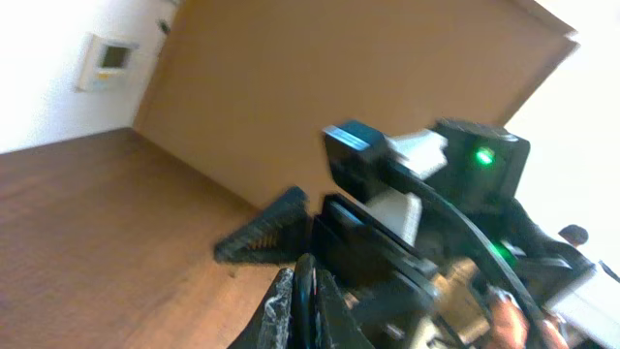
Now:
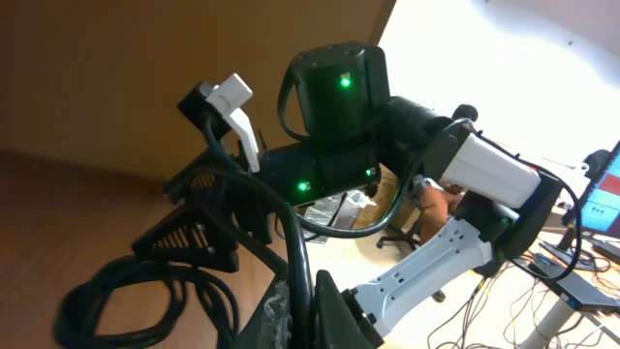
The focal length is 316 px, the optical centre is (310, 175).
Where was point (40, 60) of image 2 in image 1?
[197, 76]
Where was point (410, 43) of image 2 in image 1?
hidden
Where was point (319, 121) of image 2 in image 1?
moved
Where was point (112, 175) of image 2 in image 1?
[211, 183]
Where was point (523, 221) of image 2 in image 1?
moved
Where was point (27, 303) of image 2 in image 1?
[114, 272]
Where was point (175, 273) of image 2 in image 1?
moved
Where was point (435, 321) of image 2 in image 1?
out of view
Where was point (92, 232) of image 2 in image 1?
[180, 228]
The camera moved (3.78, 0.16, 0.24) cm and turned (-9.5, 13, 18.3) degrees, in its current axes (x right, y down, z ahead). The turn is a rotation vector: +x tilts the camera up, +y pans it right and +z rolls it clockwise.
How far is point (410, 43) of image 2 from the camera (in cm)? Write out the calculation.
Match in image 1: hidden, so can't triangulate
Depth by eye ≈ 207.2 cm
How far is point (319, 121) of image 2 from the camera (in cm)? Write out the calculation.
Match in image 1: it moved, so can't triangulate
Depth by eye ≈ 25.3 cm
